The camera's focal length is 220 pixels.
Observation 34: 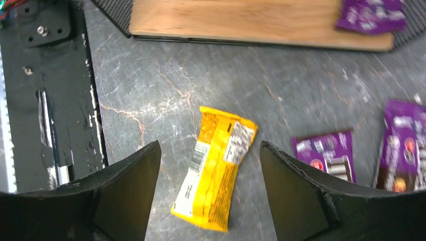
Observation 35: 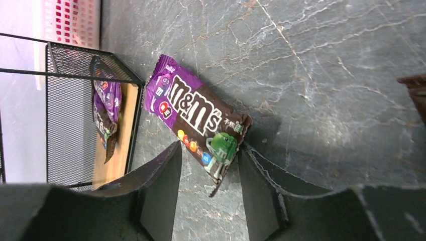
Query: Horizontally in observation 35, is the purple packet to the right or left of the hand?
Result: left
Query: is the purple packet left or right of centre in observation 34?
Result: right
